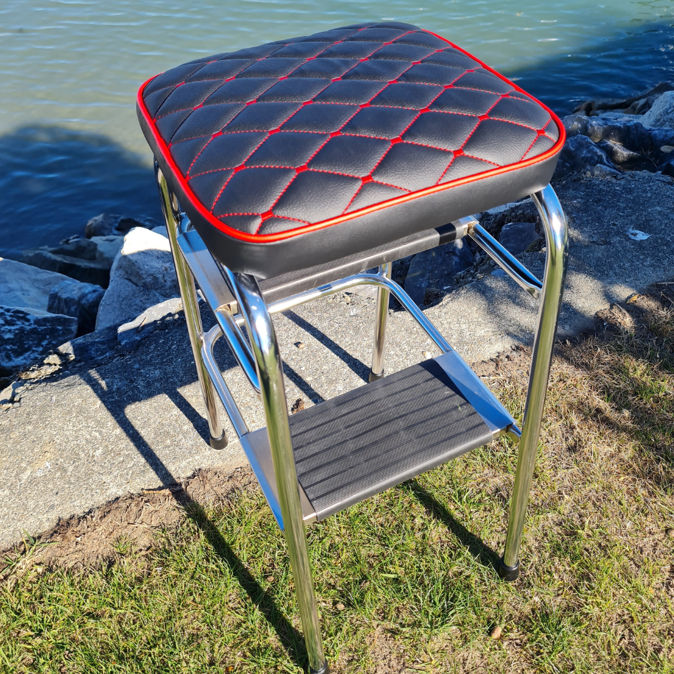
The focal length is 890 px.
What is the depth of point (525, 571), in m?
1.152
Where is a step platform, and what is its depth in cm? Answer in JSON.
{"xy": [382, 434], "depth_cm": 106.1}
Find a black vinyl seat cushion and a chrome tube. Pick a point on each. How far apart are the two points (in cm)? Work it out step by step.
Black vinyl seat cushion: at (339, 143), depth ≈ 83.0 cm
Chrome tube: at (537, 371), depth ≈ 94.1 cm
Offset across the image ≈ 30.0 cm
Depth offset = 94.1 − 83.0 = 11.1 cm
Distance = √(offset across the image² + depth offset²) = √(30.0² + 11.1²) = 32.0 cm
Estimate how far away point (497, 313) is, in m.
1.514
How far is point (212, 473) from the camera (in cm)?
128.5
